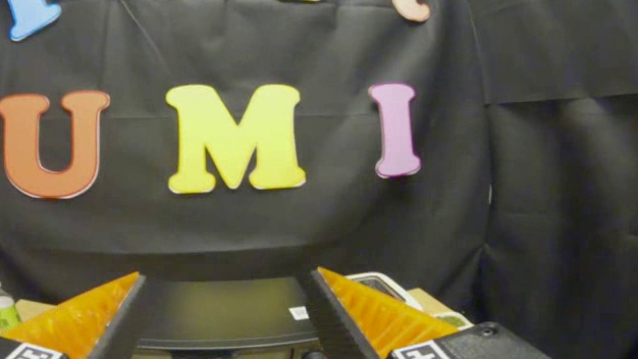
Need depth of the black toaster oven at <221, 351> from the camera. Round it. 0.37 m
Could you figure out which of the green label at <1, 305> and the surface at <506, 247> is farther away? the surface at <506, 247>
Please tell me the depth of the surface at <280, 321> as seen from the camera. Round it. 0.46 m
